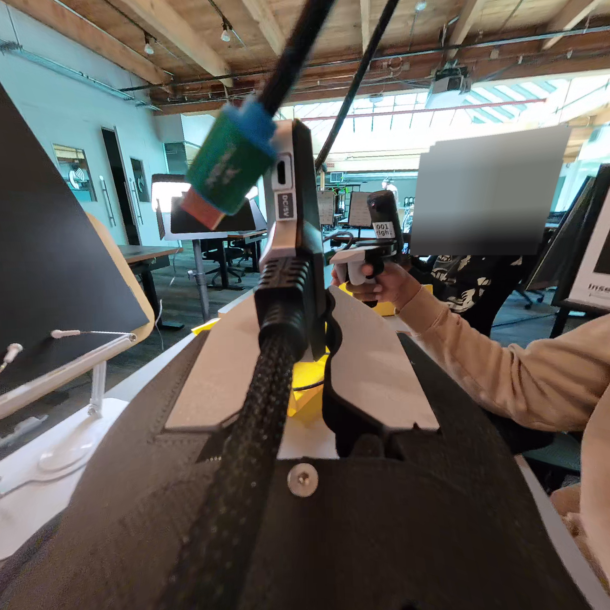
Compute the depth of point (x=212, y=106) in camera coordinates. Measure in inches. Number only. 195.7
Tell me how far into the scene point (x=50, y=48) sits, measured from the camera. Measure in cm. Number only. 339.0
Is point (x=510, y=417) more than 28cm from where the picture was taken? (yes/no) Yes
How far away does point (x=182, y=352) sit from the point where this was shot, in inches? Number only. 3.3
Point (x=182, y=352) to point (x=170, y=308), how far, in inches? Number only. 126.3
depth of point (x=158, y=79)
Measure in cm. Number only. 464.2
